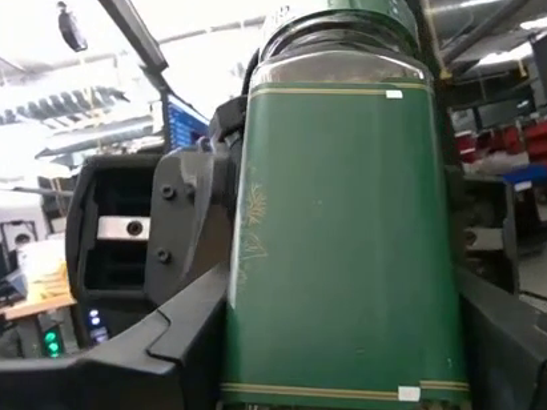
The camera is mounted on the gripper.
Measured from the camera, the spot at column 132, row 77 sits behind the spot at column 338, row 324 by 4181 millimeters.
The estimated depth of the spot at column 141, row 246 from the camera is 177 millimeters.
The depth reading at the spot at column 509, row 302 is 75 millimeters.
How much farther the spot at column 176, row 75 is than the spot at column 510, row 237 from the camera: 3529 millimeters.
